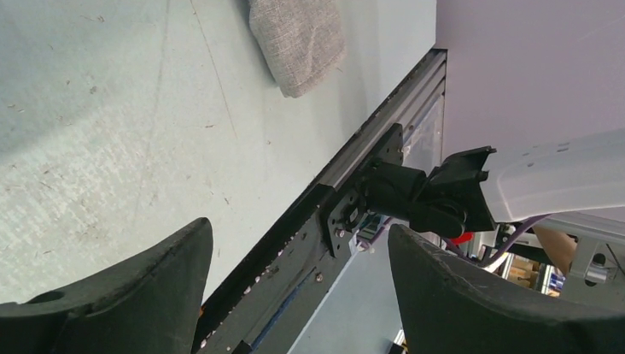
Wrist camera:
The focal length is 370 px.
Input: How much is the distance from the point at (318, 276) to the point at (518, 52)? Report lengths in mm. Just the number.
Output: 467
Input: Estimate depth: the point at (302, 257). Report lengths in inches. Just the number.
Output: 15
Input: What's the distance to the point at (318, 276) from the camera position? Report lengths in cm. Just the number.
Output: 40
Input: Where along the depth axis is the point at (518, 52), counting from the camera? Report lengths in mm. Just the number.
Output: 575
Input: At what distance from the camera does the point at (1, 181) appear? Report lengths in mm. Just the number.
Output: 151
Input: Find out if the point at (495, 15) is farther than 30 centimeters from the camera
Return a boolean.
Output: True
